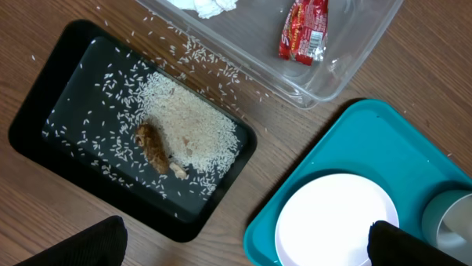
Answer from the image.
Say whether the white plate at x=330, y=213 is left of the gripper. Answer: no
Does the end effector have to travel left to line up with the teal tray at x=372, y=147? Answer: no
Tell me the gap between the fingertips and the black tray at x=64, y=92. Answer in m. Answer: 0.365 metres
